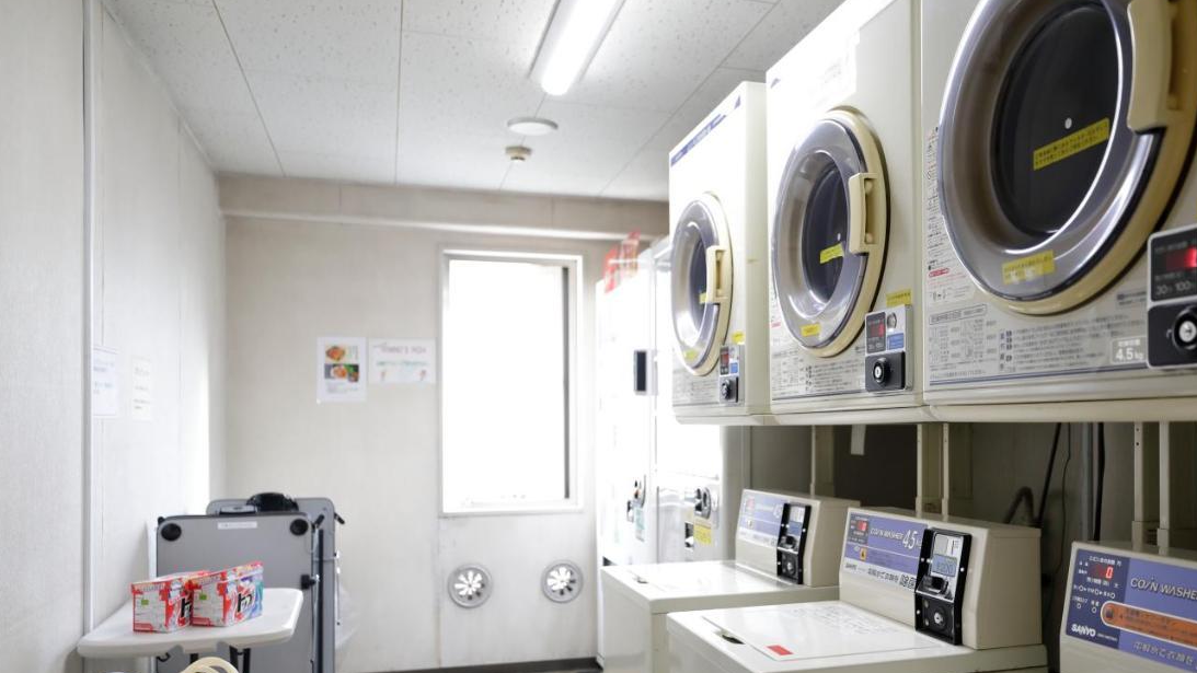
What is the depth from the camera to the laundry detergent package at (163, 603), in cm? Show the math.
Opposite edges: (131, 602), (192, 602)
True span parallel to the image plane ≈ 16.7 cm
Apparent span = 192 - 131 = 61 px
Focal length ≈ 880 px
Depth = focal length * true span / apparent span = 880 * 16.7 / 61 = 240.9 cm
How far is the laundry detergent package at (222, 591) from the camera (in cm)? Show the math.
Opposite edges: (191, 595), (263, 595)
True span parallel to the image plane ≈ 20.5 cm
Apparent span = 263 - 191 = 72 px
Depth = focal length * true span / apparent span = 880 * 20.5 / 72 = 250.6 cm
